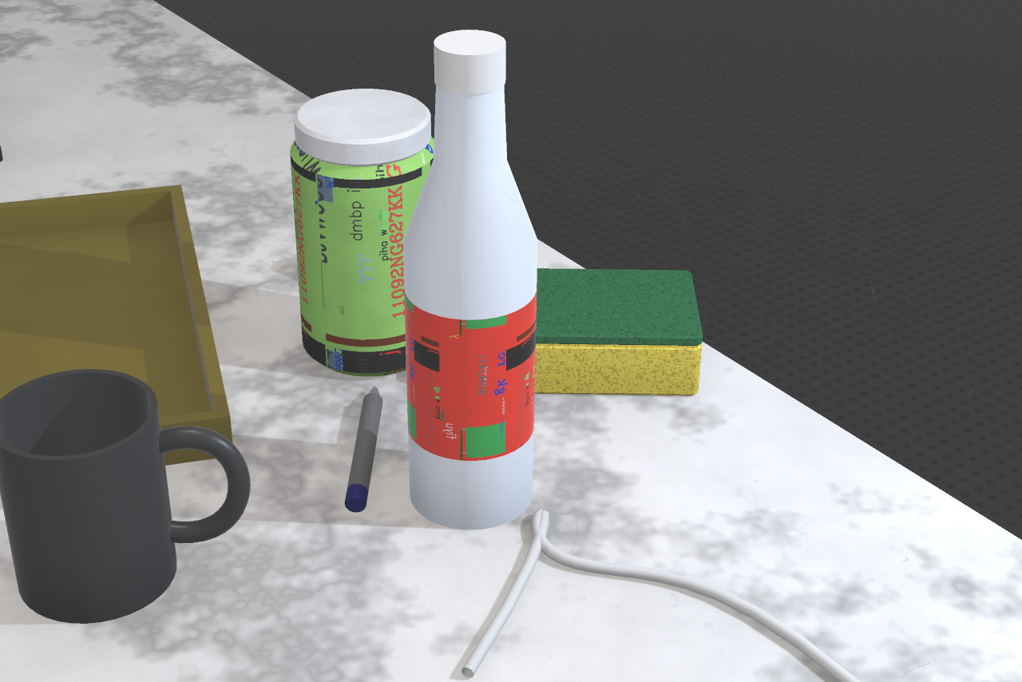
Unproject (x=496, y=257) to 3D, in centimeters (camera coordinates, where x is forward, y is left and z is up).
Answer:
(69.0, 0.6, 3.6)

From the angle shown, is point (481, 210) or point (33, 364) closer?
point (481, 210)

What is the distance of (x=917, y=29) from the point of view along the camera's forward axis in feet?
10.220

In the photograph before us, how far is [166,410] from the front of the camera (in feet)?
2.754

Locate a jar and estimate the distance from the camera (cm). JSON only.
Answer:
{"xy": [356, 223], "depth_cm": 82.0}

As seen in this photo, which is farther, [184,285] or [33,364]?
[184,285]

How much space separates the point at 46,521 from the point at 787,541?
33.5 cm

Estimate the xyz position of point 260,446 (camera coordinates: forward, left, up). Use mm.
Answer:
(817, 127, -54)

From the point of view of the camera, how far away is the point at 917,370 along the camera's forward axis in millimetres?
2033

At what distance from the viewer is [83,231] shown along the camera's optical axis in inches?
39.92

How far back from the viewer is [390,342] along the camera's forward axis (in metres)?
0.860

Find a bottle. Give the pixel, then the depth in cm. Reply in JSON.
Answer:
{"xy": [470, 303], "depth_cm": 69.6}

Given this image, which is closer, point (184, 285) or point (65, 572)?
point (65, 572)

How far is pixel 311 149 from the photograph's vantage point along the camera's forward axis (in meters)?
0.813

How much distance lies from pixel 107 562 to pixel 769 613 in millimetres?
289

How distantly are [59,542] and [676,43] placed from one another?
8.187ft

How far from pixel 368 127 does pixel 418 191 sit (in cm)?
4.2

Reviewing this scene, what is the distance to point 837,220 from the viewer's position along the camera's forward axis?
7.863 feet

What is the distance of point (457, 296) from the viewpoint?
2.280ft
